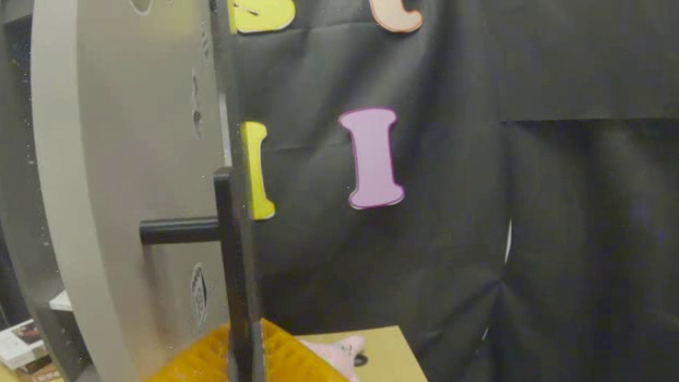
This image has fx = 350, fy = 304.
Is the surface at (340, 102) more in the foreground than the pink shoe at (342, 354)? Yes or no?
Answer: No
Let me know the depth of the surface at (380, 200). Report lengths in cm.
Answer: 97.5
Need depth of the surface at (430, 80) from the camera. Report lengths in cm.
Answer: 94.5
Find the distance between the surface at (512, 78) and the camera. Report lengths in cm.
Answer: 89.1
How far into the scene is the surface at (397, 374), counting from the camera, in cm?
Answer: 69.9
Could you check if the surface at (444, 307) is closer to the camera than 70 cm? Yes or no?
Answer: No
